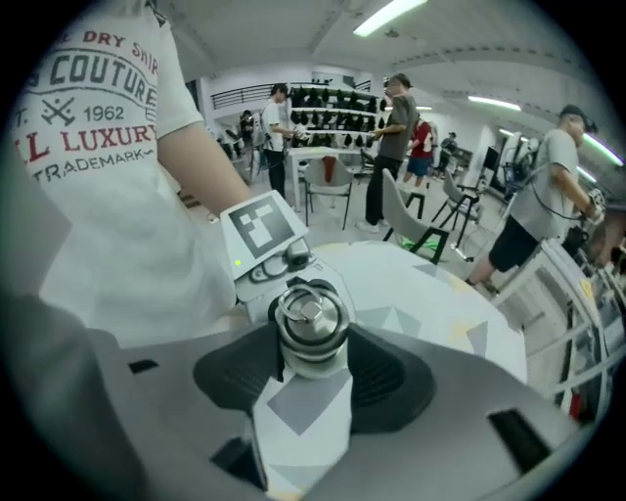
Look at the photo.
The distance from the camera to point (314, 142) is 8.0 ft.
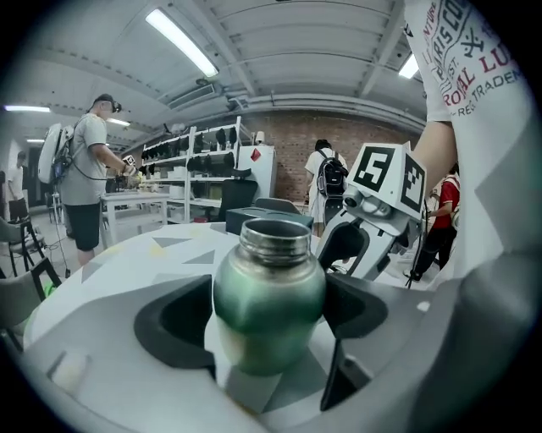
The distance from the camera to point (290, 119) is 7.1 ft.
